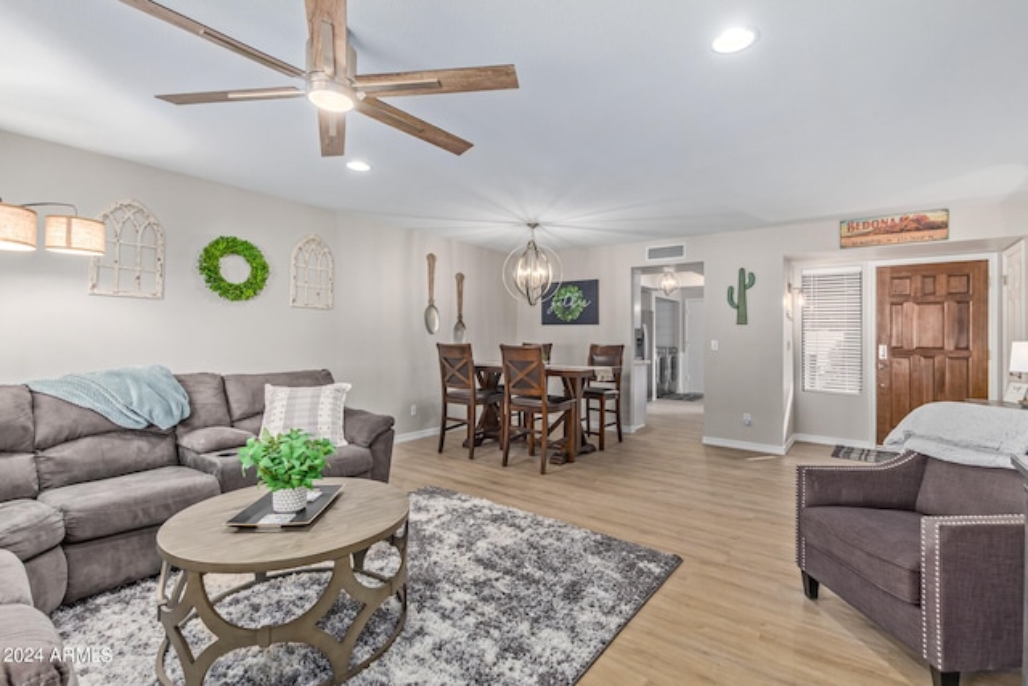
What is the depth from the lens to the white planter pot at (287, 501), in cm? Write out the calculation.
Edges: (271, 503), (308, 499)
Real size across the view ≈ 14.2 cm
Size in pixels = √((308 − 271)² + (503 − 499)²) = 37 px
Focal length ≈ 480 px
Depth = focal length × real size ÷ size in pixels = 480 × 14.2 ÷ 37 = 184.2 cm
